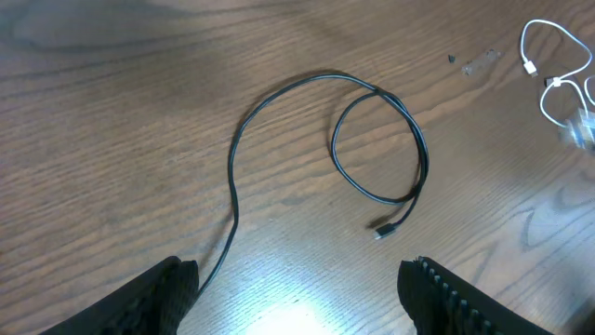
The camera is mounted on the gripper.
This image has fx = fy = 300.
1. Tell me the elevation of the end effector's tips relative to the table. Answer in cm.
21.6
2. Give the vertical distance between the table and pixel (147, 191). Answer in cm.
0.0
